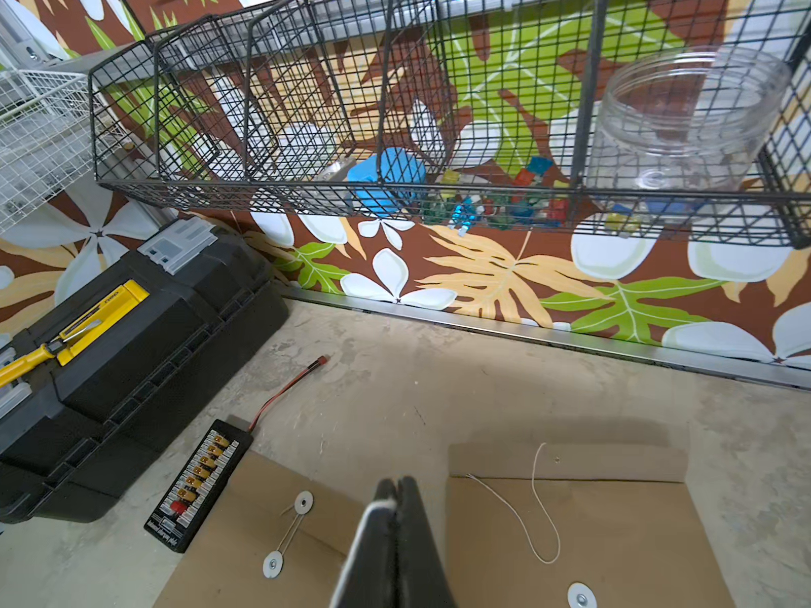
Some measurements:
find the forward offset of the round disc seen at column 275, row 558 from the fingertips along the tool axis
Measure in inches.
6.5 in
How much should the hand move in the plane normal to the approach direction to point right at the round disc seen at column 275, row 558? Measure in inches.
left by 5.4 in, down by 13.1 in
